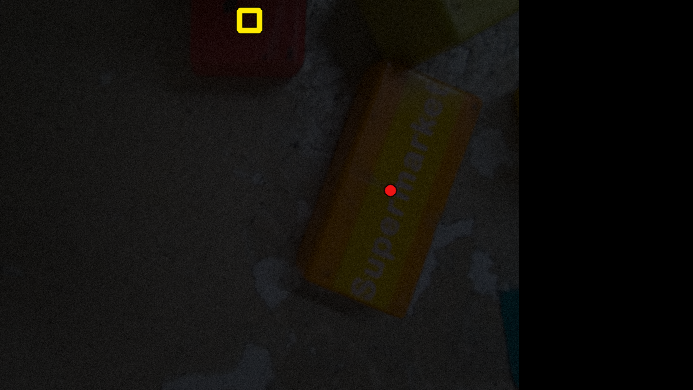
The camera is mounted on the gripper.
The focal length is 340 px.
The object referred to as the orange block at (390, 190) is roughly 5.7 centimeters long.
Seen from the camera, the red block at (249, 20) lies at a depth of 8.4 centimeters.
